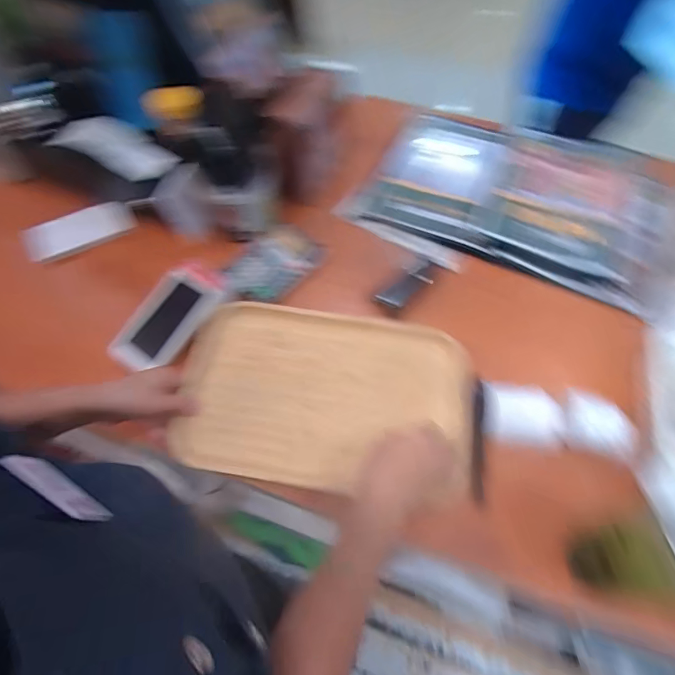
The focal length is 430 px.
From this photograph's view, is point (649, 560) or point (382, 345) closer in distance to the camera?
point (649, 560)

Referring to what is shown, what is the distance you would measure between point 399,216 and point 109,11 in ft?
1.609

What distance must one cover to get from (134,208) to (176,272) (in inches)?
7.59

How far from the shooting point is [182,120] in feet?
2.046

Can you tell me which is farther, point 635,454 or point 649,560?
point 635,454

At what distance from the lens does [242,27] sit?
2.163 ft

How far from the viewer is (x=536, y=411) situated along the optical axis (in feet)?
1.759

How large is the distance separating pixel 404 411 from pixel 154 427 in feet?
1.005

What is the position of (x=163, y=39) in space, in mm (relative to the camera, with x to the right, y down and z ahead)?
(-236, -404, 588)

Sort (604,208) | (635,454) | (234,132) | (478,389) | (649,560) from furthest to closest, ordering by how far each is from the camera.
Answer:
1. (604,208)
2. (234,132)
3. (478,389)
4. (635,454)
5. (649,560)

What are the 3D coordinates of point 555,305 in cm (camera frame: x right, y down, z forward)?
(31.4, -4.6, 62.5)

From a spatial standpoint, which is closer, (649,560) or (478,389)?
(649,560)

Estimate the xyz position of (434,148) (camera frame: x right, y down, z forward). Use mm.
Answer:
(166, -321, 737)

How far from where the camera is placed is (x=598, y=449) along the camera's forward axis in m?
0.488

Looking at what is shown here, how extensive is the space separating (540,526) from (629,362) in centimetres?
24.6

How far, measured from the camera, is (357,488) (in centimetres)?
48.2

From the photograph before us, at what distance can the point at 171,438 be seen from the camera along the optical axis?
1.678ft

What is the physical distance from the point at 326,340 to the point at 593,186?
545mm

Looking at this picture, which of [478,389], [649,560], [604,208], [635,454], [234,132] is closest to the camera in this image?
[649,560]

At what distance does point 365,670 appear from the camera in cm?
110.3

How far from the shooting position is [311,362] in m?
0.579

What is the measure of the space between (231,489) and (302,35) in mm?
949

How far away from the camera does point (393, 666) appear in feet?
3.635
